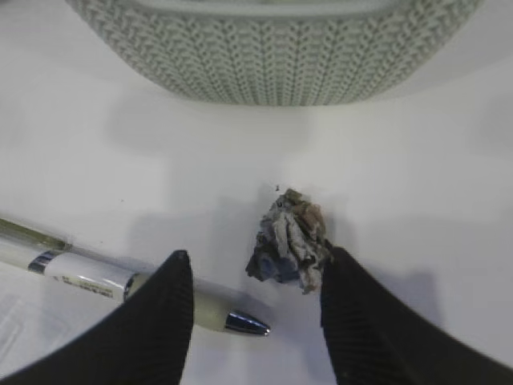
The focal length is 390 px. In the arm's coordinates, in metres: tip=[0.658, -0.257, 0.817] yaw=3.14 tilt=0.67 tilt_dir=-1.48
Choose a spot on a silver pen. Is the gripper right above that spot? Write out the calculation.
Silver pen: pixel (27, 249)
Where the gripper would land: (257, 261)
Error right in the picture ≈ -0.092 m
Error up in the picture ≈ 0.007 m
Picture right, in the arm's axes = (cos(yaw), sin(yaw)) = (cos(3.14), sin(3.14)) = (-1.000, 0.002)
Picture up, in the arm's axes = (-sin(yaw), cos(yaw)) = (-0.002, -1.000)
Move = error right × picture right + error up × picture up = -0.092 × (-1.000, 0.002) + 0.007 × (-0.002, -1.000) = (0.092, -0.007) m
Target = tip + move = (0.658, -0.257) + (0.092, -0.007) = (0.750, -0.264) m
Distance to move = √(0.092² + (-0.007)²) = 0.092 m
Lined up (within 0.02 m)? 0.092 ≥ 0.02, so no
